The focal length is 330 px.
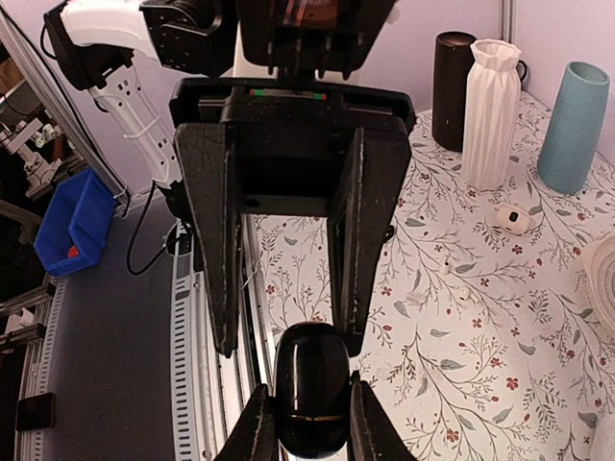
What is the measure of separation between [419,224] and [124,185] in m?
0.685

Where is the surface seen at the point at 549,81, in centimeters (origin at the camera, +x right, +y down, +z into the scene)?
(54.4, -33.4, 55.2)

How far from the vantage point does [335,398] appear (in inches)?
3.20

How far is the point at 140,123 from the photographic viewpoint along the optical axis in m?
0.391

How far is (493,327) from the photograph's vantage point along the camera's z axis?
365 millimetres

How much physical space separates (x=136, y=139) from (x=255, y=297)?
0.950ft

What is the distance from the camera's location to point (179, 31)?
179 millimetres

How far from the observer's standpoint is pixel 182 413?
15.35 inches

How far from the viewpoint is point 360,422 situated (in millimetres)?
69

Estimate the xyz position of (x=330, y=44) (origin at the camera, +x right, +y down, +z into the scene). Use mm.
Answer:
(7, -58, 92)

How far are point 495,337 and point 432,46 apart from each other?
0.618 meters

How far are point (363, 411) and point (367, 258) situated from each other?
0.051 metres

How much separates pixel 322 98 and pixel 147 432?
1.636 ft

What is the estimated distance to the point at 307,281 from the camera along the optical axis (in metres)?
0.483

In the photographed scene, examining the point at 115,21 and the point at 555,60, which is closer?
the point at 115,21

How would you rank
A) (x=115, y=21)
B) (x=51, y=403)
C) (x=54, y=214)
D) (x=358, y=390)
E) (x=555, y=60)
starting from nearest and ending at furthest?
1. (x=358, y=390)
2. (x=115, y=21)
3. (x=51, y=403)
4. (x=555, y=60)
5. (x=54, y=214)

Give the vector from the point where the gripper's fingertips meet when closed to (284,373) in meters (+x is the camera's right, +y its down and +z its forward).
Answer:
(-0.008, -0.011, -0.006)

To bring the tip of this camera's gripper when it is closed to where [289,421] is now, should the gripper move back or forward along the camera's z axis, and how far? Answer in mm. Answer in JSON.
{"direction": "back", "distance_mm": 17}

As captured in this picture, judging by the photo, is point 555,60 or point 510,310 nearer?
point 510,310

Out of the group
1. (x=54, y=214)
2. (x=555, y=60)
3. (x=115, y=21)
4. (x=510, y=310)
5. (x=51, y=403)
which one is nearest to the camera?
(x=115, y=21)

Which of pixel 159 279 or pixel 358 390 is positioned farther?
pixel 159 279

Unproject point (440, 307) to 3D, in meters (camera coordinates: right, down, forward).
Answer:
(0.175, 0.105, 0.403)

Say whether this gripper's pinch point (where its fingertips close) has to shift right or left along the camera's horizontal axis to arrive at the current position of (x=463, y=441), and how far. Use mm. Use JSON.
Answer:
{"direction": "right", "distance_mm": 175}

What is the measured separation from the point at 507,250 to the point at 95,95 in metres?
0.609

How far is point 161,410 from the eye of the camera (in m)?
0.399

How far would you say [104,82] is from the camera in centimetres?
32.8

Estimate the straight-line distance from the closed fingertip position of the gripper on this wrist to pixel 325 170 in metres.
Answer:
0.094
